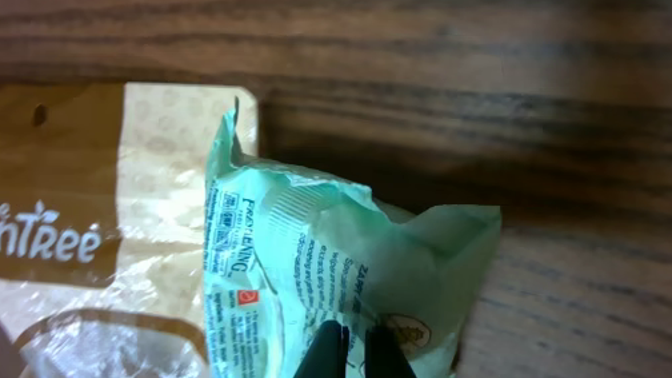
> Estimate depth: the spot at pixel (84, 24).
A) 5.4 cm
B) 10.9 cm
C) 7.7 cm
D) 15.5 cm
D
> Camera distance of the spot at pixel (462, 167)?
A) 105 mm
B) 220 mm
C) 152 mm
A
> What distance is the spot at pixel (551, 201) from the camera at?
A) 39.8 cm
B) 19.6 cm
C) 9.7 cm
C
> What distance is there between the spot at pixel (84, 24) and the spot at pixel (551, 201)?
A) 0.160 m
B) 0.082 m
A
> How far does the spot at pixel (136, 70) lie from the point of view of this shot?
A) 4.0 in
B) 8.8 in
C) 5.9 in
C
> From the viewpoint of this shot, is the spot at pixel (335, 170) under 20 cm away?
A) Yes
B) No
A
